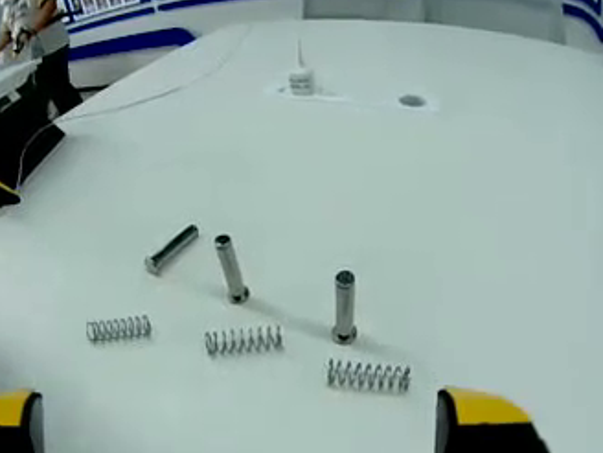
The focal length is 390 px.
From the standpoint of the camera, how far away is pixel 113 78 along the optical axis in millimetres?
3180

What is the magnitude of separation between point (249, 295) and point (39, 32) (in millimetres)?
2322

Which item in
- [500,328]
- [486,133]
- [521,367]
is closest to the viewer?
[521,367]

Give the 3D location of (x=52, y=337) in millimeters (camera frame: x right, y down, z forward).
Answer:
(-203, 96, 264)

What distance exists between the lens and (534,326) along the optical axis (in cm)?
23.6

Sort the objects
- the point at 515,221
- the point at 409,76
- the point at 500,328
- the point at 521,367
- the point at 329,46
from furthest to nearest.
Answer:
1. the point at 329,46
2. the point at 409,76
3. the point at 515,221
4. the point at 500,328
5. the point at 521,367

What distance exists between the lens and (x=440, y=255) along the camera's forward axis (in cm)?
30.2

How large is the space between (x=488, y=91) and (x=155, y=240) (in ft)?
1.761

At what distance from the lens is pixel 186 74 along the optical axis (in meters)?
0.758

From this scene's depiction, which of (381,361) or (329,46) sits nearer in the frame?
(381,361)

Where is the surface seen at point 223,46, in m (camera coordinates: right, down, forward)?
(-0.193, -0.471, 0.924)

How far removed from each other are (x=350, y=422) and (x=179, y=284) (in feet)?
0.579

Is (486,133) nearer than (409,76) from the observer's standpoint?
Yes

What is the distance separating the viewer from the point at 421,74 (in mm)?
614

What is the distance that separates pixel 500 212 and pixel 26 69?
2.261 meters

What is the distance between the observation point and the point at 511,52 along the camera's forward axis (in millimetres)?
713

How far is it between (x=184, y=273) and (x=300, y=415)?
0.159 m

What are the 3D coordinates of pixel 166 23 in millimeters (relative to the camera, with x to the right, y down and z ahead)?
(-998, -1581, 2567)

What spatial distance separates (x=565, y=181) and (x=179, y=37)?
115.11 inches

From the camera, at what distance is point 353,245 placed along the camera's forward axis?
320 mm

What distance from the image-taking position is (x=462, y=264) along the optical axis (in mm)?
291

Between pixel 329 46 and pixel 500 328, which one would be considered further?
pixel 329 46

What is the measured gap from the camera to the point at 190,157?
1.534ft
